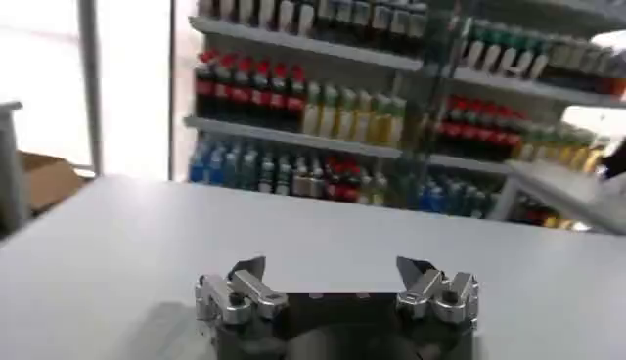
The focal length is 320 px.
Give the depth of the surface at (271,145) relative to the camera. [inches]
61.5 inches
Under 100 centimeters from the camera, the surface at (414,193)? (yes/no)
No
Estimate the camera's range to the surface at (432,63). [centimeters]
119.4 centimeters
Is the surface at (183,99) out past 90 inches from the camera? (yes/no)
No
